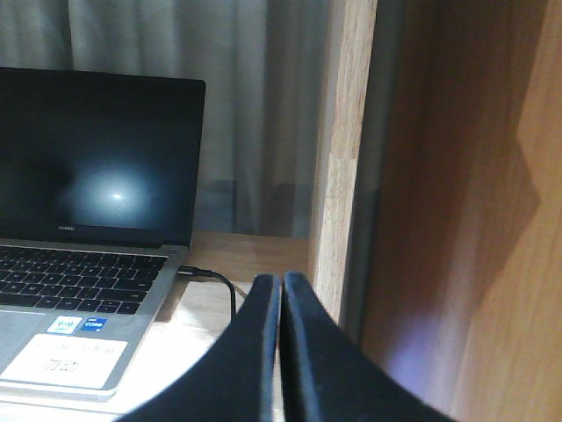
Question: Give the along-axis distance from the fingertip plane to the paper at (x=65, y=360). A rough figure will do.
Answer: 18cm

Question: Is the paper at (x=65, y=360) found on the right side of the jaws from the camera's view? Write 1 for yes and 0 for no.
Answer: 0

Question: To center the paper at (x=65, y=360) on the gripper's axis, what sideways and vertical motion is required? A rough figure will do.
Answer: 17cm left, then 18cm down

